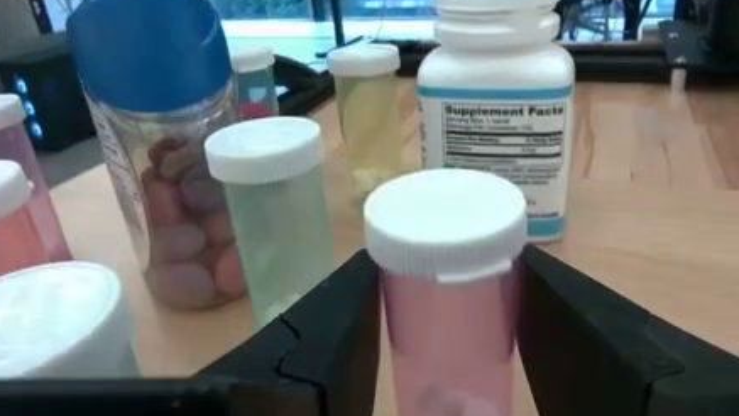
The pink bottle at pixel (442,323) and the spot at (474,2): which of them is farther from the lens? The spot at (474,2).
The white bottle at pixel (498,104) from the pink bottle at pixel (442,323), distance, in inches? About 3.7 in.
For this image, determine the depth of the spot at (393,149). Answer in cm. About 22.3 cm.
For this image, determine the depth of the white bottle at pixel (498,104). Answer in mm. About 165 mm.
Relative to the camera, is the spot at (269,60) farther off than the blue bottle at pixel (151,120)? Yes.
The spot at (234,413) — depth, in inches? About 1.5 in.
